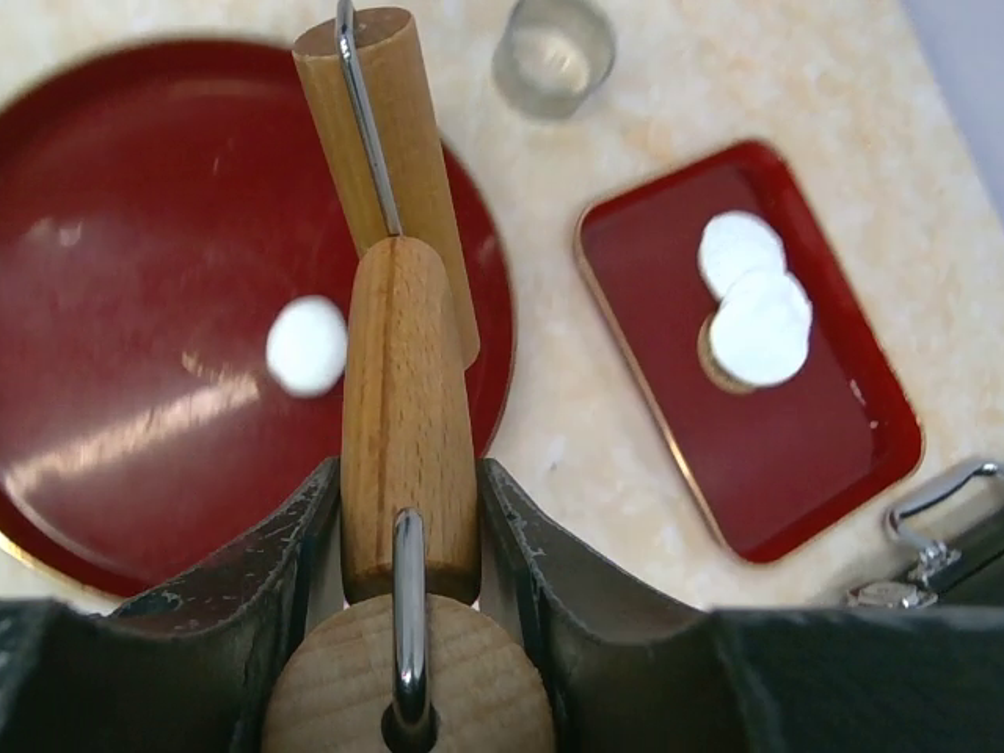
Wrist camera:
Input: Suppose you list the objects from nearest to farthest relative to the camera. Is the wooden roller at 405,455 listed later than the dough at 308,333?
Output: no
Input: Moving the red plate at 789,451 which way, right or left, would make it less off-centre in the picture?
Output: left
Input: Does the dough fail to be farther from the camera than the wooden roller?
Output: no
